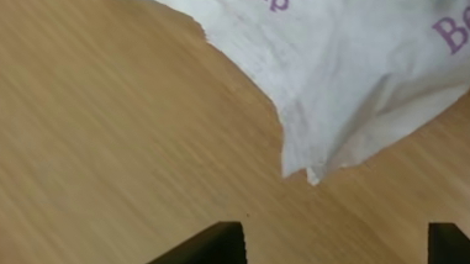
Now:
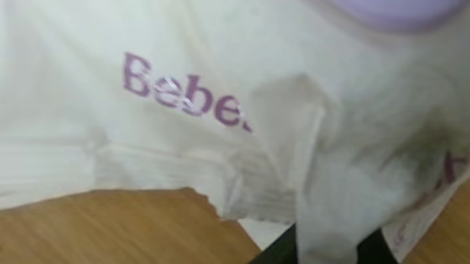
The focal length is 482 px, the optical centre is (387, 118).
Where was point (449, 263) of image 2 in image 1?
out of view
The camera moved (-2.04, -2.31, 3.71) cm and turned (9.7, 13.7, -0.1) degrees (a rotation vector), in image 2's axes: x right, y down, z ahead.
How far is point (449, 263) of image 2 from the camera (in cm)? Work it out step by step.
Match in image 1: out of view, so can't triangulate
Estimated depth ≈ 14.9 cm
